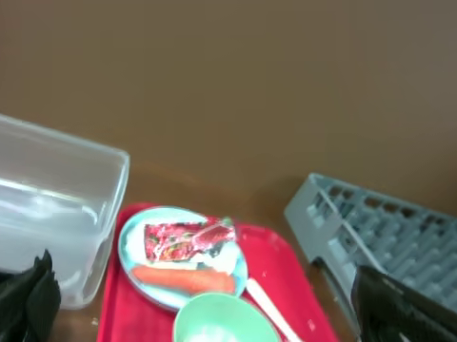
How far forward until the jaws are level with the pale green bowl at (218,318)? 17.3 centimeters
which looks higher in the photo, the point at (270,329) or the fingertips the fingertips
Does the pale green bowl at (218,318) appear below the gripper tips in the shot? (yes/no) yes
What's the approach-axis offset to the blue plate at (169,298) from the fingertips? 19.7 centimeters
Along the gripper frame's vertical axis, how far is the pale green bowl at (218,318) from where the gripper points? 23.6 centimeters down
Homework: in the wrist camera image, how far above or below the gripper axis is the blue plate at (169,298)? 23.1 centimeters down
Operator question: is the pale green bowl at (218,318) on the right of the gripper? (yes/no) yes
